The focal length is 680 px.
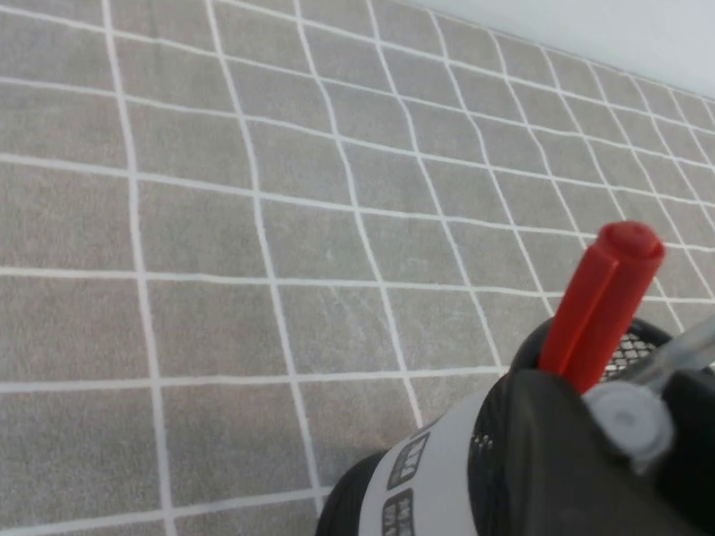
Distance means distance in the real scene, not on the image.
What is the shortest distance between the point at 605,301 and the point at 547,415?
40 millimetres

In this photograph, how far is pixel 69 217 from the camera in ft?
0.781

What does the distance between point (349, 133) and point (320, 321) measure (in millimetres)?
116

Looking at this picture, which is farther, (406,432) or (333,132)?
(333,132)

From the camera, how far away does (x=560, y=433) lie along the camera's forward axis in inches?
3.56

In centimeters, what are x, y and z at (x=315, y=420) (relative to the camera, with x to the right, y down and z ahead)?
(-1.5, 5.4, 24.0)

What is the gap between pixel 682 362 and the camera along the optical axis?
0.174 metres

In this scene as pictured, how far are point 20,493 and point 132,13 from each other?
21.8 centimetres

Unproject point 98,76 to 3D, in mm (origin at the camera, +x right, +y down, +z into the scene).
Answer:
(-105, -78, 281)

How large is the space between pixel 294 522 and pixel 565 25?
1.327 ft

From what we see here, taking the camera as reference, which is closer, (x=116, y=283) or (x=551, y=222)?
(x=116, y=283)

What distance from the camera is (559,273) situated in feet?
1.182

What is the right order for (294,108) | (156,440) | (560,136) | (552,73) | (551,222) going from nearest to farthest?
(156,440), (294,108), (551,222), (560,136), (552,73)

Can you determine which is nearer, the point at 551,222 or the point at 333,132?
the point at 333,132

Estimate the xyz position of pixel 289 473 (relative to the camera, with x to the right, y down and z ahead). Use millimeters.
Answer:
(-22, 67, 225)

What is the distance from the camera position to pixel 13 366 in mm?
201

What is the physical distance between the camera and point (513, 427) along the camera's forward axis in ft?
0.304

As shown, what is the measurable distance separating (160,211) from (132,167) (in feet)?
0.071

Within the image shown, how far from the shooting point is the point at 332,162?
323 mm

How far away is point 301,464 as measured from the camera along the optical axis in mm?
229

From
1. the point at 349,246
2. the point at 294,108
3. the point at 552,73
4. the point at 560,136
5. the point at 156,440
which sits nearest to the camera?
the point at 156,440

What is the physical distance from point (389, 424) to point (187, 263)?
9.5 centimetres

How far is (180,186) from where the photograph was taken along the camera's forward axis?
0.885 ft
